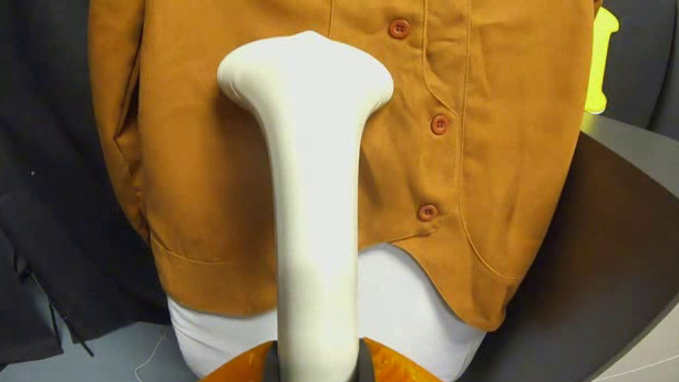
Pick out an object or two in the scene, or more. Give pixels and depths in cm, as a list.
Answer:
- steamer [308, 220]: 12.9 cm
- shirt [269, 0]: 21.4 cm

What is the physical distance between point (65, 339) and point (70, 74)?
1.20 metres

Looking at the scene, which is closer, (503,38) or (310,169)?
(310,169)

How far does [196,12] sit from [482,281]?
33.6 cm

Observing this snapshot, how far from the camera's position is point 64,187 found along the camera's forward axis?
2.349 ft

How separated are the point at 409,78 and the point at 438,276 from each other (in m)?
0.18

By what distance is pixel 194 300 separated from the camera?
12.05 inches

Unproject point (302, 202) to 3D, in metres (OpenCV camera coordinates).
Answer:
(-0.013, 0.005, 0.132)

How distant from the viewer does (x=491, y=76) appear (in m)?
0.24

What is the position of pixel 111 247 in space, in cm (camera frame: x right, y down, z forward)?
(-62.7, 17.9, 84.7)

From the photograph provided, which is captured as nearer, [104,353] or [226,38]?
[226,38]

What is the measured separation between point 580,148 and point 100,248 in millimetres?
1073

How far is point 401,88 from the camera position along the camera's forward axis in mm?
243

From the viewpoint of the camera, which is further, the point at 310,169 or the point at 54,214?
the point at 54,214

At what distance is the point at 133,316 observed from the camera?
3.494 ft

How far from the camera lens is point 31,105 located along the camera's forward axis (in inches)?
22.75

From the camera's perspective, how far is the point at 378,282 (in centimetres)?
30.0

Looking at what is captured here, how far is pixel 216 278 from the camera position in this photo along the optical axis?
297mm
